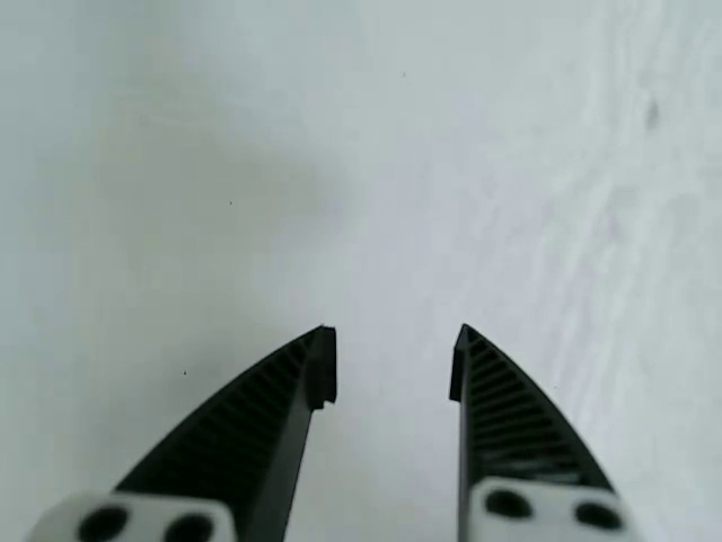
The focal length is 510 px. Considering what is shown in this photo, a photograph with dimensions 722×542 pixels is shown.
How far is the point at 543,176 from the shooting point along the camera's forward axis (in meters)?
0.190

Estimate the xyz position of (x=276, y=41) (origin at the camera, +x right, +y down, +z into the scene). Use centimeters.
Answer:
(-3.4, -9.3, 20.9)

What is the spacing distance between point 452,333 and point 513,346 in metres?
0.024

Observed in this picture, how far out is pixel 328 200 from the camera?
210 mm

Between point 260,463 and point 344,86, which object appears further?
point 344,86

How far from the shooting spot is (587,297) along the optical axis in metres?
0.191

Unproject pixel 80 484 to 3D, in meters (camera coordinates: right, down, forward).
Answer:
(-0.139, 0.106, 0.253)

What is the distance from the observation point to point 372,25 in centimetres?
19.9

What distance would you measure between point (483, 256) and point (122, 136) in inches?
6.57

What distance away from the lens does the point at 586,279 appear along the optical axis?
0.624 feet

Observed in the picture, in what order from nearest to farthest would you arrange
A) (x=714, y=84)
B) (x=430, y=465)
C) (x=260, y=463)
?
(x=260, y=463) → (x=714, y=84) → (x=430, y=465)

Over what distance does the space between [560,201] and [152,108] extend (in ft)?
0.574

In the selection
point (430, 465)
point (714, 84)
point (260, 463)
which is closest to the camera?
point (260, 463)

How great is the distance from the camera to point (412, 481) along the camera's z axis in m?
0.214

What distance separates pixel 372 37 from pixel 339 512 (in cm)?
19.8

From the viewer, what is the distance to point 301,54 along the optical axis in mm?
207

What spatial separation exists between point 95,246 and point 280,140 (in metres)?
0.103

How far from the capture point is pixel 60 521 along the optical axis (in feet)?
0.233

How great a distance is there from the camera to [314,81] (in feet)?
0.679

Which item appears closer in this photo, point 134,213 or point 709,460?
point 709,460

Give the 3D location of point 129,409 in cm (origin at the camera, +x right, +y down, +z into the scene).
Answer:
(-11.0, 6.6, 24.2)

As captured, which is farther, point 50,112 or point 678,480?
point 50,112

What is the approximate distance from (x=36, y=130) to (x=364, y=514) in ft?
0.756
